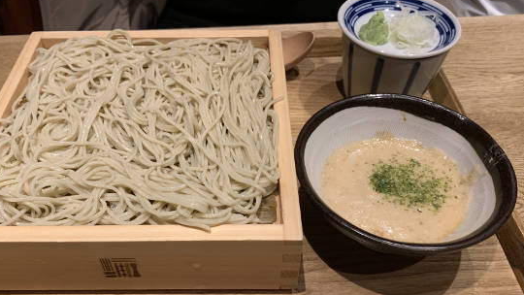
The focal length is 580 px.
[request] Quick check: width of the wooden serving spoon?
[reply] 3.1 cm
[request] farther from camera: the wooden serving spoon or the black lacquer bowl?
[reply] the wooden serving spoon
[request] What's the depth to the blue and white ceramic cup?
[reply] 38.3 cm
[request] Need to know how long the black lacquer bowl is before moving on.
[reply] 13.7 cm
